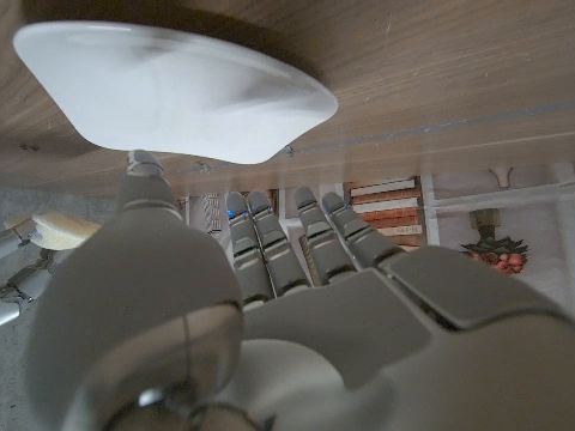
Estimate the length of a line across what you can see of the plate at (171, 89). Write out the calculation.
Actual span ~ 20.8 cm
Edges: (34, 76), (336, 111)
Apparent span = sqrt((336 - 34)**2 + (111 - 76)**2) = 304 px
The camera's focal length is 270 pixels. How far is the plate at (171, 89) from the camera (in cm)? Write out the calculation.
Distance = focal length * actual span / apparent span = 270 * 20.8 / 304 = 18.5 cm
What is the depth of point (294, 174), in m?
0.53
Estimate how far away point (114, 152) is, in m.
0.40
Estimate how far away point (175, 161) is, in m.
0.44
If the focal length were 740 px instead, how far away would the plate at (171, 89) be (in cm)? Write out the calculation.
Distance = focal length * actual span / apparent span = 740 * 20.8 / 304 = 50.6 cm
